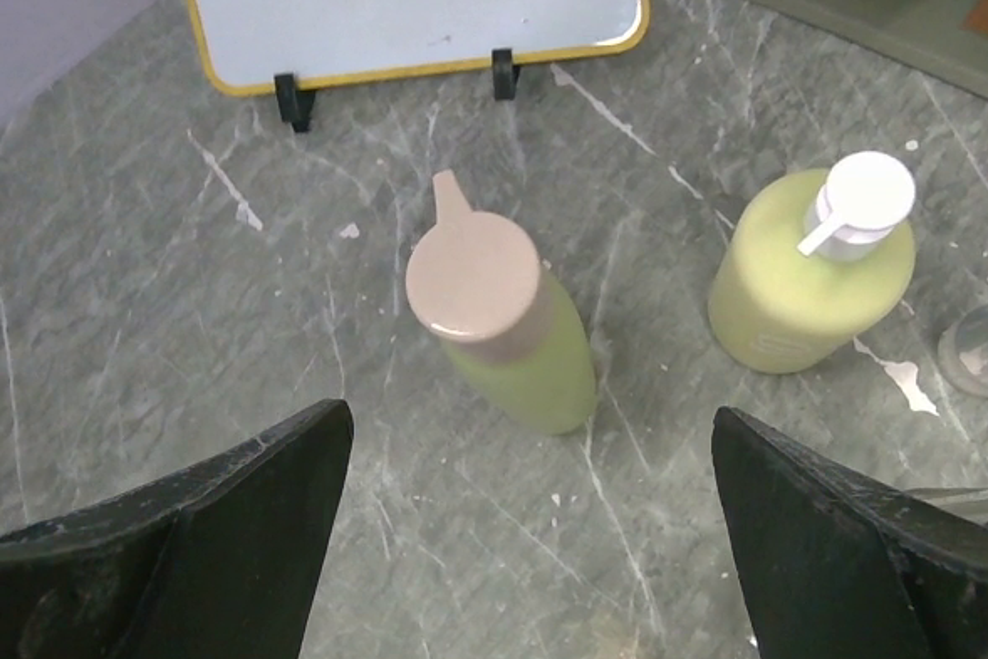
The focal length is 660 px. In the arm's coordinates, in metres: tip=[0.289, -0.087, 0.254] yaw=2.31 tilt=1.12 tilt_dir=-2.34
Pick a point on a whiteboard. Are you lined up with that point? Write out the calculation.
Whiteboard: at (329, 5)
Going straight down, the gripper lands at: (594, 471)
Gap right in the picture ≈ -0.164 m
Gap up in the picture ≈ 0.295 m
Picture right, in the arm's axes = (cos(yaw), sin(yaw)) = (cos(2.31), sin(2.31)) = (-0.674, 0.739)
Picture up, in the arm's axes = (-sin(yaw), cos(yaw)) = (-0.739, -0.674)
Move = gap right × picture right + gap up × picture up = -0.164 × (-0.674, 0.739) + 0.295 × (-0.739, -0.674) = (-0.107, -0.320) m
New position = tip + move = (0.289, -0.087) + (-0.107, -0.320) = (0.182, -0.407) m
Length of the move = √((-0.107)² + (-0.320)²) = 0.337 m
Lined up (within 0.02 m)? 0.337 ≥ 0.02, so no
